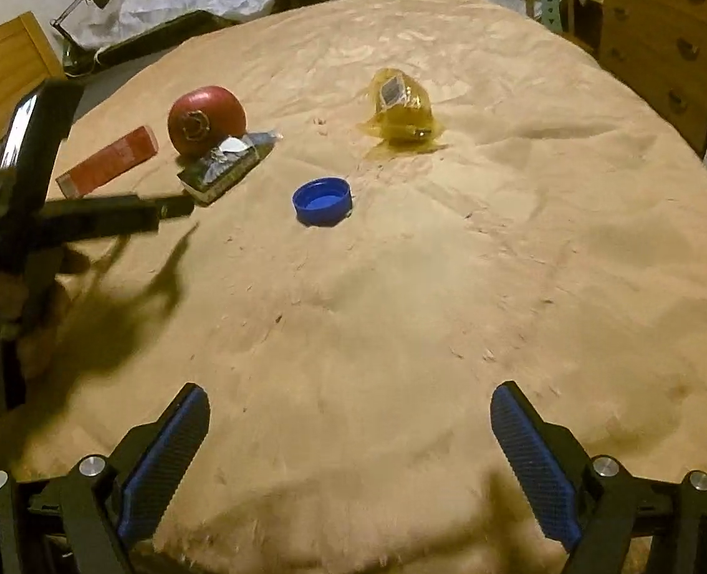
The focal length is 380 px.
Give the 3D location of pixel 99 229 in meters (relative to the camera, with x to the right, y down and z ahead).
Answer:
(-0.141, -0.031, 0.176)

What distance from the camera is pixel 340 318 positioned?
190 mm

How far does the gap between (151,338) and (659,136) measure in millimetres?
438

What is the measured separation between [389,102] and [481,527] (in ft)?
0.91

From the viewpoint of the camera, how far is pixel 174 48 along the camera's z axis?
107.0 cm

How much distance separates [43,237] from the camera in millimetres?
151

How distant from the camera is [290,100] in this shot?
0.41m

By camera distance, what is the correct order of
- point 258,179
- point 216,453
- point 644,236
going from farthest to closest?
1. point 258,179
2. point 644,236
3. point 216,453

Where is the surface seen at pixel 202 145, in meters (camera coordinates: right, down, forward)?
(-0.141, -0.131, 0.317)

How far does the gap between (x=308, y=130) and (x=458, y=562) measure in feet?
1.14

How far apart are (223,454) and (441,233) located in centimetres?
16.4

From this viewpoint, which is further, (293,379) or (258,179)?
(258,179)

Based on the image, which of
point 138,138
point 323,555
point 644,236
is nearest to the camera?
point 323,555

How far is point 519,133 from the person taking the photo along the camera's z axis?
276 mm

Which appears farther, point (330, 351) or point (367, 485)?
point (330, 351)

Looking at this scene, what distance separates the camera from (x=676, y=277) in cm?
15.8

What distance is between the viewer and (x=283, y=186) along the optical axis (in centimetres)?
27.7

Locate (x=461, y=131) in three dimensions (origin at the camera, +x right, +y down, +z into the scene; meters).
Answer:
(0.091, -0.130, 0.291)

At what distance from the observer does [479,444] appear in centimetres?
13.7

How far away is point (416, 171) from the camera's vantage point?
0.26 m

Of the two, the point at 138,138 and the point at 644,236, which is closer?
the point at 644,236

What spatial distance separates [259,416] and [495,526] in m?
0.11

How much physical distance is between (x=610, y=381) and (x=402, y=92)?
24.2cm
